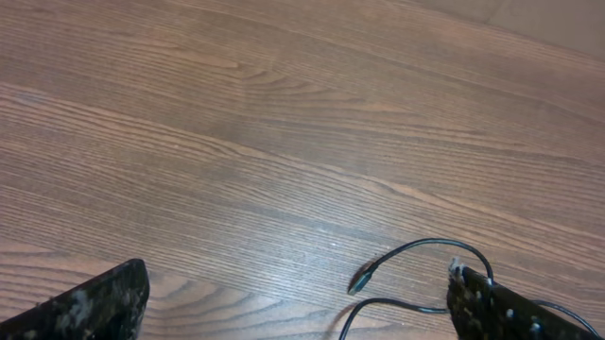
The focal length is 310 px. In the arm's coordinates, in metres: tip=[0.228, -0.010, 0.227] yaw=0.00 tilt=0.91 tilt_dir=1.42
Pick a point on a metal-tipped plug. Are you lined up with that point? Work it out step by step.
Metal-tipped plug: at (364, 278)
Going straight down, the gripper lands at: (255, 303)
Gap right in the picture ≈ 0.116 m
Gap up in the picture ≈ 0.027 m
Picture right, in the arm's axes = (cos(yaw), sin(yaw)) = (cos(0.00), sin(0.00)) = (1.000, 0.000)
Picture up, in the arm's axes = (-sin(yaw), cos(yaw)) = (0.000, 1.000)
Move = gap right × picture right + gap up × picture up = 0.116 × (1.000, 0.000) + 0.027 × (0.000, 1.000) = (0.116, 0.027) m
Goal = tip + move = (0.228, -0.010) + (0.116, 0.027) = (0.344, 0.017) m
Distance to move = √(0.116² + 0.027²) = 0.119 m
Lined up (within 0.02 m)? 0.119 ≥ 0.02, so no
